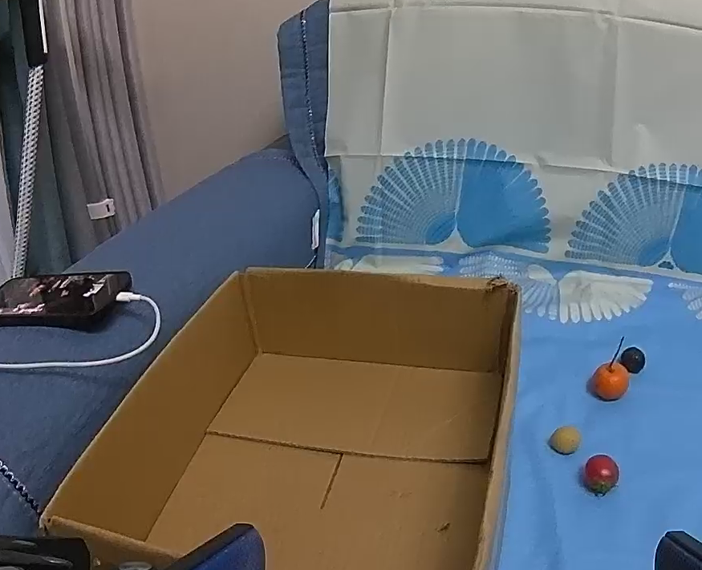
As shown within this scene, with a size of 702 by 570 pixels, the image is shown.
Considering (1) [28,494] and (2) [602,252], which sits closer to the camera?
(1) [28,494]

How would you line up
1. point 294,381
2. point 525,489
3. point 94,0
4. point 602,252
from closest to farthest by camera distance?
point 525,489 < point 294,381 < point 602,252 < point 94,0

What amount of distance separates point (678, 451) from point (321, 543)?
337mm

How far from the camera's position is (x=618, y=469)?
0.476 meters

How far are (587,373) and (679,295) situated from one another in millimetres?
224

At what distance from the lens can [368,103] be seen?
833mm

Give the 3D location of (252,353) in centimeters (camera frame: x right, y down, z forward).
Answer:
(-10.9, 7.2, 65.0)

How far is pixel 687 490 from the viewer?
43.7 cm

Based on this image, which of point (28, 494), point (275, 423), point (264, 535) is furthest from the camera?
point (275, 423)

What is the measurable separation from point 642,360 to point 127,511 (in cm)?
52.4

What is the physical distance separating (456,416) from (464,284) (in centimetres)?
12.4

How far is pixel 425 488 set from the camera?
457 millimetres

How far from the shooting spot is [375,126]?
836 millimetres

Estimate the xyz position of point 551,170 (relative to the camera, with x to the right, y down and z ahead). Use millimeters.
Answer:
(262, -161, 768)

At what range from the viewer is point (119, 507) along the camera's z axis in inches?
16.59

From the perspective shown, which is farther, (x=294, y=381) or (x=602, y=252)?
(x=602, y=252)

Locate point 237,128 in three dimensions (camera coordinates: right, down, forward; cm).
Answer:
(-23.0, -31.1, 114.8)

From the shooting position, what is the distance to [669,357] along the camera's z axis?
0.605 meters

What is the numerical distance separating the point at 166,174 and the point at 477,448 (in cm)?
99.7

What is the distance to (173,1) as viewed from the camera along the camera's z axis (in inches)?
41.87

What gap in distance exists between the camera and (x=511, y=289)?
539 millimetres

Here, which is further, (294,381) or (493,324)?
(294,381)

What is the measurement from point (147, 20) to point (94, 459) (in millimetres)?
996
